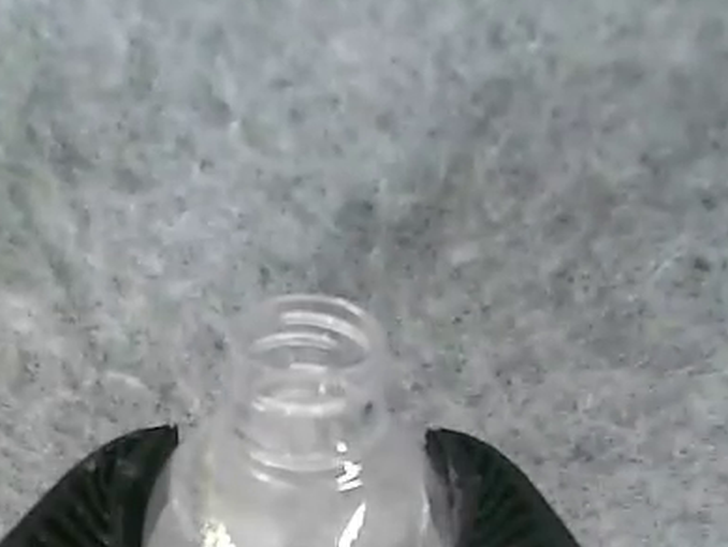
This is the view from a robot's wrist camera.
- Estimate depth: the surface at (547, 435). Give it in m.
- 0.150 m from the camera.
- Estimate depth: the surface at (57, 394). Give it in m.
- 0.153 m from the camera.
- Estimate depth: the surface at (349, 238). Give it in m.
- 0.137 m from the camera.
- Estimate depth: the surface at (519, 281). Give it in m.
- 0.138 m from the camera.
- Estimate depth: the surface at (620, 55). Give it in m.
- 0.123 m from the camera.
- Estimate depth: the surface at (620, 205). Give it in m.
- 0.132 m from the camera.
